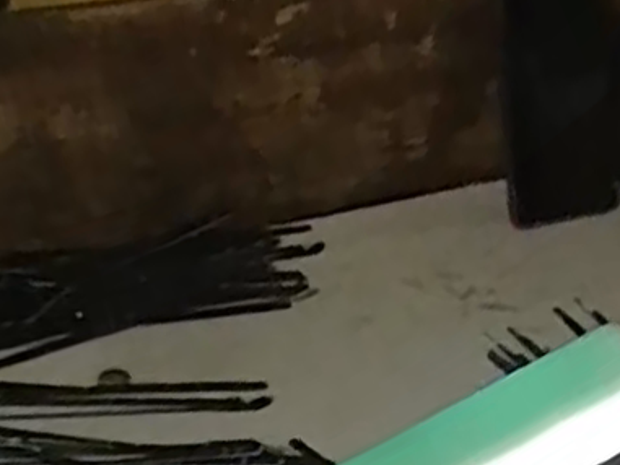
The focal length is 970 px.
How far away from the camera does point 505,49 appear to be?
0.657 m

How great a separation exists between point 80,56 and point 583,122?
344mm

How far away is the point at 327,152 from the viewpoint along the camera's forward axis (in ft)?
2.075

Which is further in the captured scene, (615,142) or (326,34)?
(615,142)

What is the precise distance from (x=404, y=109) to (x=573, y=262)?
14.8cm

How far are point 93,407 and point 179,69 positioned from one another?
0.208 metres

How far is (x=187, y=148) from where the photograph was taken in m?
0.590

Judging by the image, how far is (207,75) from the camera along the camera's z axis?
0.575 m

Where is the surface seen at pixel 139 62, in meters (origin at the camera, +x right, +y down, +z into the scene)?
(-0.098, -0.097, 0.554)

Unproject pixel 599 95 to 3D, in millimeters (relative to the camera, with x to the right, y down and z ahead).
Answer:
(196, -93, 683)

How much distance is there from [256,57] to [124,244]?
140mm

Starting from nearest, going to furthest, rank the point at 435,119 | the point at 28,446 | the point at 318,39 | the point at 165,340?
1. the point at 28,446
2. the point at 165,340
3. the point at 318,39
4. the point at 435,119

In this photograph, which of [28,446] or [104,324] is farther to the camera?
[104,324]

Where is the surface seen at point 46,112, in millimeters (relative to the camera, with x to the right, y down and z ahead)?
(-150, -68, 544)

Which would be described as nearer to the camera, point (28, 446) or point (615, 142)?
point (28, 446)

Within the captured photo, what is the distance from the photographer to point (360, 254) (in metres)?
0.599

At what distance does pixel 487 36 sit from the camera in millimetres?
647

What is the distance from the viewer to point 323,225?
2.086ft

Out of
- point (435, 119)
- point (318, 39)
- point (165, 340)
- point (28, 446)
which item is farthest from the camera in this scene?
point (435, 119)

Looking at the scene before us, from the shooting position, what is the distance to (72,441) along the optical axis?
18.04 inches

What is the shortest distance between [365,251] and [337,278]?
3.5 centimetres

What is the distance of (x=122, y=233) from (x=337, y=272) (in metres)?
0.136

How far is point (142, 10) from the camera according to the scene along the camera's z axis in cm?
53.7
